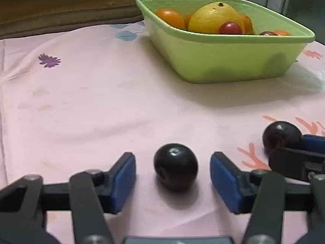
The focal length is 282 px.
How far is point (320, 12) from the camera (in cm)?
54.1
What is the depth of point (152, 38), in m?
0.324
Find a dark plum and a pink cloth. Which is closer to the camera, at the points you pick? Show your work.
Dark plum: pixel (175, 167), depth ≈ 14.4 cm
Pink cloth: pixel (81, 98), depth ≈ 22.6 cm
Depths: 14.4 < 22.6
Answer: dark plum
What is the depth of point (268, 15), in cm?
35.9
